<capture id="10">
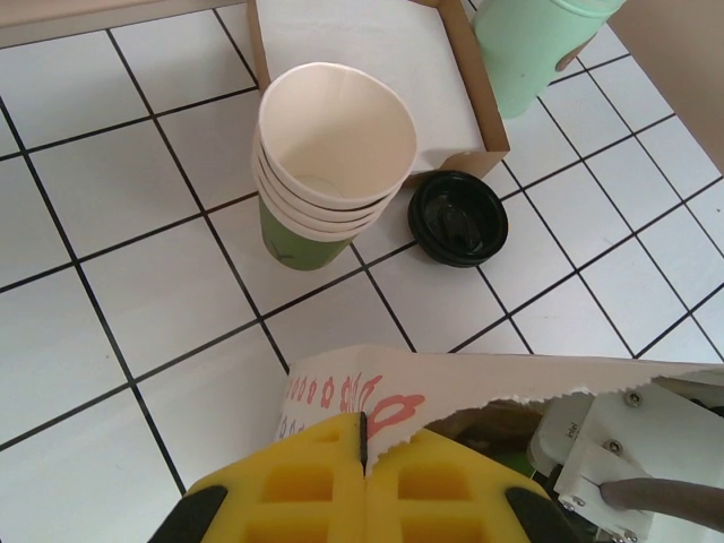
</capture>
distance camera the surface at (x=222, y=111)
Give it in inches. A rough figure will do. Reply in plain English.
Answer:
Seen from the camera, the surface at (x=222, y=111) lies at a depth of 16 in.
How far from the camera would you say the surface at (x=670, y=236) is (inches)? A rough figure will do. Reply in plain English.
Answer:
Seen from the camera, the surface at (x=670, y=236) lies at a depth of 20 in.
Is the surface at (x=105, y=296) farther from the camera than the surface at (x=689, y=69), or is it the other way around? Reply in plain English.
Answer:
When the surface at (x=105, y=296) and the surface at (x=689, y=69) are compared by camera distance, the farther is the surface at (x=689, y=69).
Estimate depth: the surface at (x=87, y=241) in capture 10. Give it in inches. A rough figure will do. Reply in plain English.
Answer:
The surface at (x=87, y=241) in capture 10 has a depth from the camera of 13 in.
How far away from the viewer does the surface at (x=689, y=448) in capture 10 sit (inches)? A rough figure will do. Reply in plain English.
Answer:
Looking through the camera, the surface at (x=689, y=448) in capture 10 is about 5 in away.
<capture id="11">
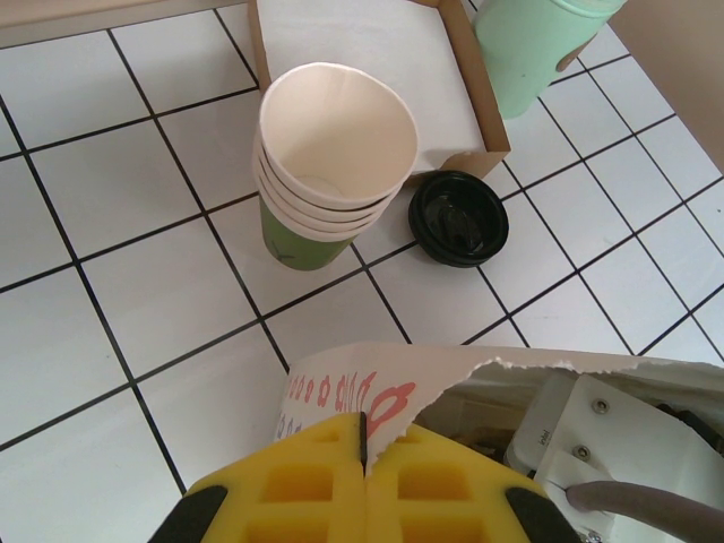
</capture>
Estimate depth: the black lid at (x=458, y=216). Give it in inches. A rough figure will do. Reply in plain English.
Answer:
The estimated depth of the black lid at (x=458, y=216) from the camera is 16 in.
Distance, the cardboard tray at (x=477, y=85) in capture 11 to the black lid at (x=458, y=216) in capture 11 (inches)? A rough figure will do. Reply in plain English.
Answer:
The actual distance between the cardboard tray at (x=477, y=85) in capture 11 and the black lid at (x=458, y=216) in capture 11 is close to 5 in.
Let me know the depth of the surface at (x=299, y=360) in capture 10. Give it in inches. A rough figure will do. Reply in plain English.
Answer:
The surface at (x=299, y=360) in capture 10 appears at a camera distance of 13 in.
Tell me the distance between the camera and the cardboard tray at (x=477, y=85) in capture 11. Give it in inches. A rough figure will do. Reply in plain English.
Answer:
The image puts the cardboard tray at (x=477, y=85) in capture 11 at a depth of 17 in.
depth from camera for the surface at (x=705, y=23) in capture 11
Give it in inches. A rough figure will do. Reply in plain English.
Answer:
The surface at (x=705, y=23) in capture 11 lies at roughly 22 in from the camera.
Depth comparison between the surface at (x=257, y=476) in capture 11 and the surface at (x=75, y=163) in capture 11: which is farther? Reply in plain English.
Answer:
In terms of distance to the camera, between the surface at (x=257, y=476) in capture 11 and the surface at (x=75, y=163) in capture 11 the larger belongs to the surface at (x=75, y=163) in capture 11.
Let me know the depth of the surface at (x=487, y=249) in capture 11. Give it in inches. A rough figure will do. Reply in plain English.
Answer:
Along the camera's viewing axis, the surface at (x=487, y=249) in capture 11 is 15 in out.
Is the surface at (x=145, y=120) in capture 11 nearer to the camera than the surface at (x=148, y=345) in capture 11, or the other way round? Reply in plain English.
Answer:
Depth-wise, of the surface at (x=148, y=345) in capture 11 and the surface at (x=145, y=120) in capture 11, the nearer is the surface at (x=148, y=345) in capture 11.
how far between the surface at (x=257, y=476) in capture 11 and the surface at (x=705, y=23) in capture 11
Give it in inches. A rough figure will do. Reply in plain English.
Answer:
The segment joining the surface at (x=257, y=476) in capture 11 and the surface at (x=705, y=23) in capture 11 has a length of 30 in.
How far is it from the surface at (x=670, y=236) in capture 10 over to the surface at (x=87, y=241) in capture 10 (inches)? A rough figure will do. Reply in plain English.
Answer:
Straight-line distance, the surface at (x=670, y=236) in capture 10 to the surface at (x=87, y=241) in capture 10: 23 in.
